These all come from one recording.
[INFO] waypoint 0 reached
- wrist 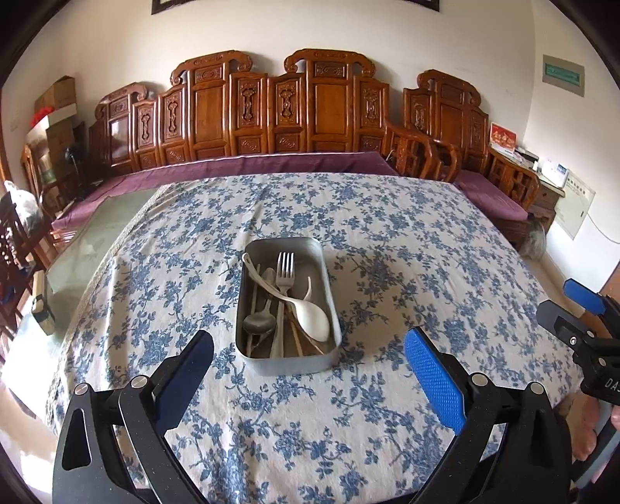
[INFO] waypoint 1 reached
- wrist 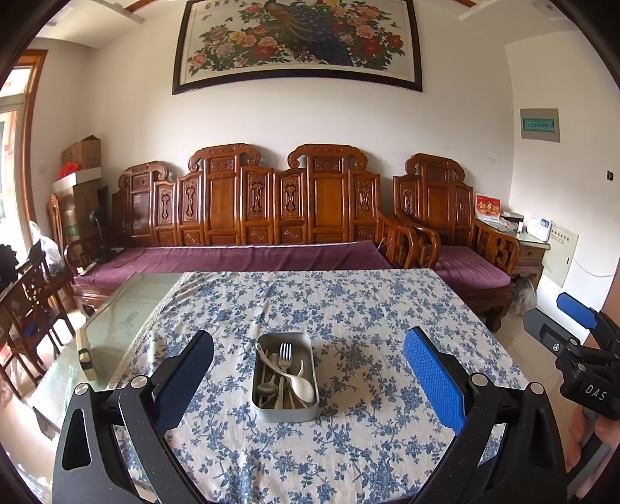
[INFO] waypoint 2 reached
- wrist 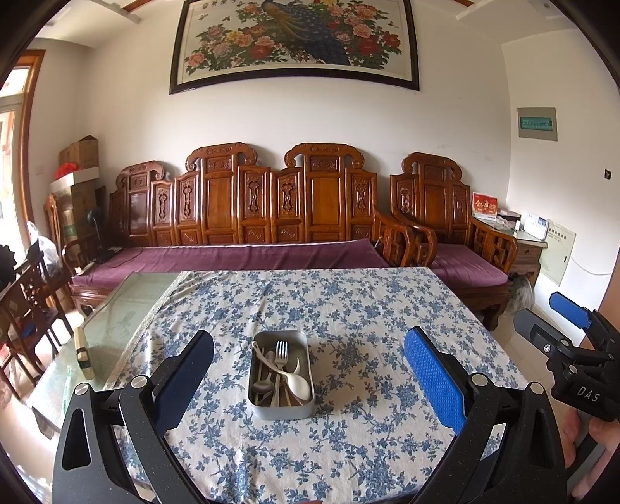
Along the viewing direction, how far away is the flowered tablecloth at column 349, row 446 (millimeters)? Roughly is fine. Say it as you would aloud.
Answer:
three hundred twenty-eight millimetres
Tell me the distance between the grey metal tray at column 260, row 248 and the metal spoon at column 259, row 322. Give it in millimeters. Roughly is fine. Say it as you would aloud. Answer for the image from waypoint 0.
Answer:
one hundred thirty-eight millimetres
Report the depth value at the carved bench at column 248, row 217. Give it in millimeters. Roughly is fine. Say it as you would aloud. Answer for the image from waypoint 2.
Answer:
one thousand five hundred sixteen millimetres
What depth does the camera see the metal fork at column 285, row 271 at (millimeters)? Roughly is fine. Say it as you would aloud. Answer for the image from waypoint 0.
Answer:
three hundred sixty-five millimetres
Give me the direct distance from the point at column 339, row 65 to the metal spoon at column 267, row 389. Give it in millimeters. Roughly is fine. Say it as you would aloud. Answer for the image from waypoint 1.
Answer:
one thousand seven hundred eighty-eight millimetres
